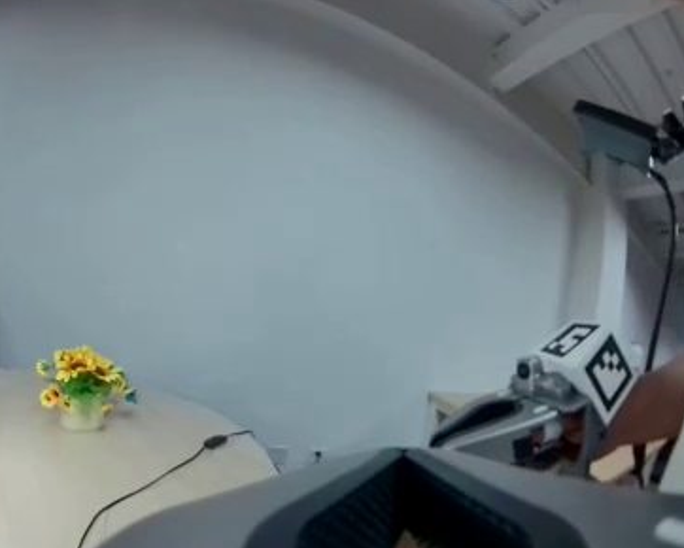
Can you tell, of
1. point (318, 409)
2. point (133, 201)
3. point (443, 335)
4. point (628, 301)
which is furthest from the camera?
point (628, 301)

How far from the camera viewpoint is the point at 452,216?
1.545 meters

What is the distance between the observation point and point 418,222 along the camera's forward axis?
146.0 centimetres

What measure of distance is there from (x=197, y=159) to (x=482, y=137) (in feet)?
5.436

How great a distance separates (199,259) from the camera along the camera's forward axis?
3.594ft

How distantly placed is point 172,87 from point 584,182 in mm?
3202

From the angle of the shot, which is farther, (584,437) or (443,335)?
(443,335)

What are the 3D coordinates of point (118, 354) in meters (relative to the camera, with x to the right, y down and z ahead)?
(-0.886, 0.287, 0.958)

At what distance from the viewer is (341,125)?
52.15 inches

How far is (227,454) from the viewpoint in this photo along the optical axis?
0.535 meters

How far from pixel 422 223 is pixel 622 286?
2565mm

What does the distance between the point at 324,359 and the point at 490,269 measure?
1.170 m

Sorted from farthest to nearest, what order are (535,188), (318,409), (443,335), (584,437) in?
(535,188) > (443,335) > (318,409) > (584,437)

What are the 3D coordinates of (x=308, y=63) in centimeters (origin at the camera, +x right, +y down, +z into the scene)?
(-18.2, -104.2, 127.6)

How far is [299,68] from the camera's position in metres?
1.259

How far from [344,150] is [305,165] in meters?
0.215

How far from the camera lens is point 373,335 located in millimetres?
1338

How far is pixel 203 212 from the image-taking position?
1.107 meters

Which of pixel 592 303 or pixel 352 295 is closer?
pixel 352 295

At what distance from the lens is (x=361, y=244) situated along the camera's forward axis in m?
1.339

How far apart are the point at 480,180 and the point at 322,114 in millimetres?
1033

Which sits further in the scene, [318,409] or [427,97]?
[427,97]

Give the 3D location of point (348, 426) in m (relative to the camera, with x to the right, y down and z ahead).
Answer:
(0.020, 0.742, 1.273)
